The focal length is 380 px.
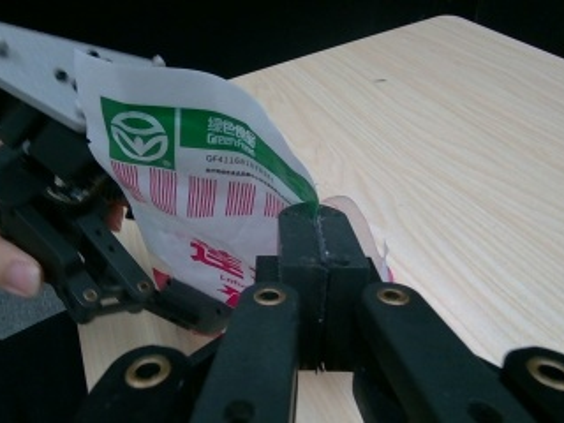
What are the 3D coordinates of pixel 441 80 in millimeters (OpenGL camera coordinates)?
(188, 155, -453)

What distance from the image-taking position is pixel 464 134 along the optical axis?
0.383 meters

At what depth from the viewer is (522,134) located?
0.377m

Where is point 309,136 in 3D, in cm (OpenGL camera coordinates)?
(2.8, 7.7, -39.5)

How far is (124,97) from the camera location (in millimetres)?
128

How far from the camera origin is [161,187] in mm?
149

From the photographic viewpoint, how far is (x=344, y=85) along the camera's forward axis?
459 millimetres

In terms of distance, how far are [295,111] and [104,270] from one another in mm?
304

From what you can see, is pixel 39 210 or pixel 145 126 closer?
pixel 145 126

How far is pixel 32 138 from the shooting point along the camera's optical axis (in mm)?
156

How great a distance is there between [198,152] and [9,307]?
1.133 metres

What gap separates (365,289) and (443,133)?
35.4 centimetres

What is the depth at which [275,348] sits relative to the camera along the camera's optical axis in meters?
0.060

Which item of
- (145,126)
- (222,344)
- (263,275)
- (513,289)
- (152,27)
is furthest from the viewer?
(152,27)

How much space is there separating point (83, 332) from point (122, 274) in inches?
4.97

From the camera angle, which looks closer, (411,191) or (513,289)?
(513,289)

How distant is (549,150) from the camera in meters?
0.359

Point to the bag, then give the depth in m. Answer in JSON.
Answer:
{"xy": [194, 166], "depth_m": 0.142}
